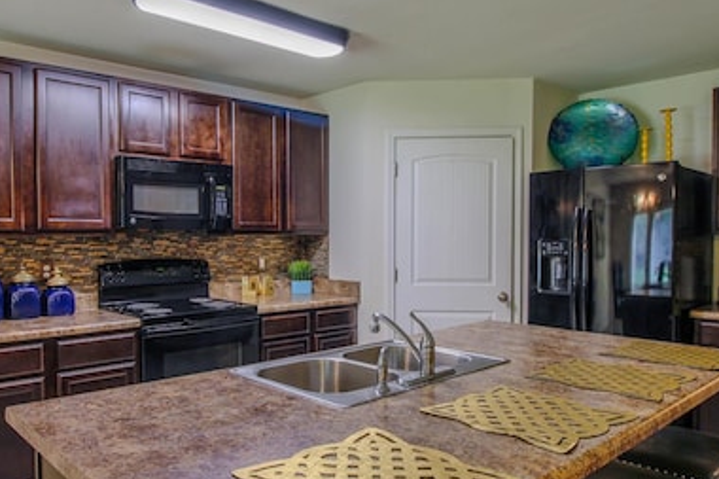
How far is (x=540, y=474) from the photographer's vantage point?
1.10 m

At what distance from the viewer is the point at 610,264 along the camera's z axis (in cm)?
352

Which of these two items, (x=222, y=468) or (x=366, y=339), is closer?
(x=222, y=468)

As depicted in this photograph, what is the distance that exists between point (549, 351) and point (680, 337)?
1554 millimetres

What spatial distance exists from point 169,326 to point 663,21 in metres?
2.89

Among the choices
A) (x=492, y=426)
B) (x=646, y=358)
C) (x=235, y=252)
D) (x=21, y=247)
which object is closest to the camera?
(x=492, y=426)

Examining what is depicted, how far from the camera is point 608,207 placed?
3531mm

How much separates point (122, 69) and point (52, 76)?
66 cm

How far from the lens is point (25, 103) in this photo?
2844 millimetres

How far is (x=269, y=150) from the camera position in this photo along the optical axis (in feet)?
12.8

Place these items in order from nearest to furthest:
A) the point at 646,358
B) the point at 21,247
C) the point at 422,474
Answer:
the point at 422,474 → the point at 646,358 → the point at 21,247

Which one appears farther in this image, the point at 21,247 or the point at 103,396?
the point at 21,247

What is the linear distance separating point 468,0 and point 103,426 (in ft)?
7.60

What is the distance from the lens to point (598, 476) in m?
1.77

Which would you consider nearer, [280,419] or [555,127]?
[280,419]

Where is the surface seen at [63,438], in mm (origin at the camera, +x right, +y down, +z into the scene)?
(-643, 431, 1229)

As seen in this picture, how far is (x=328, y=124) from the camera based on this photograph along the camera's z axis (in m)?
4.32

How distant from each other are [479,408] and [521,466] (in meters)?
0.36

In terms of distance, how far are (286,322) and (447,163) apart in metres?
1.51

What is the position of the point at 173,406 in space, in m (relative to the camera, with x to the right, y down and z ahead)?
(-0.48, 0.42, 1.47)

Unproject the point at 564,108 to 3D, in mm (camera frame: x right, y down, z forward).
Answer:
(1419, -903, 4324)

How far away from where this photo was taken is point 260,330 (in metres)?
3.46

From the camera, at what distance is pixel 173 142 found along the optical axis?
11.2 ft
